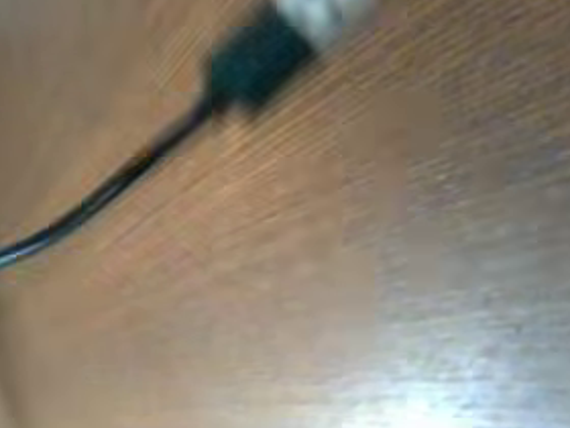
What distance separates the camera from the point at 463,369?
0.596 ft

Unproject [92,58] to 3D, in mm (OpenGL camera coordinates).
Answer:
(-99, 80, -337)

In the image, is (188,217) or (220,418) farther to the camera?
(220,418)

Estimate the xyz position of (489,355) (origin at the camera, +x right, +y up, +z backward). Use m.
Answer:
(0.052, -0.036, -0.174)

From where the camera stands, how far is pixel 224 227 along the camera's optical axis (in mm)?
267

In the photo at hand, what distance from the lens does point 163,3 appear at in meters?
0.264

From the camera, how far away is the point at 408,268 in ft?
0.624

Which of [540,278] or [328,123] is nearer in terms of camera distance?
[540,278]

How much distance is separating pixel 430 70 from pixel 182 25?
0.400ft

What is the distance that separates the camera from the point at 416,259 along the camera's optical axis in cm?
18.6

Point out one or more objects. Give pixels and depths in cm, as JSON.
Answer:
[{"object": "pale-tipped plug", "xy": [298, 3], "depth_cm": 20.1}]

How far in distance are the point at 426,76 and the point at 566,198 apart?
0.148 feet

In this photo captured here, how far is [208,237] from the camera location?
11.06 inches

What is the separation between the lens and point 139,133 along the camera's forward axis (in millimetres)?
314

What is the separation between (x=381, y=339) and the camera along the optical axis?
8.11 inches

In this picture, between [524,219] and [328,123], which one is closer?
[524,219]

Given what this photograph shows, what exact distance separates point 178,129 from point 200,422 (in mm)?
156

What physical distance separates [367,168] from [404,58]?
3.3 cm
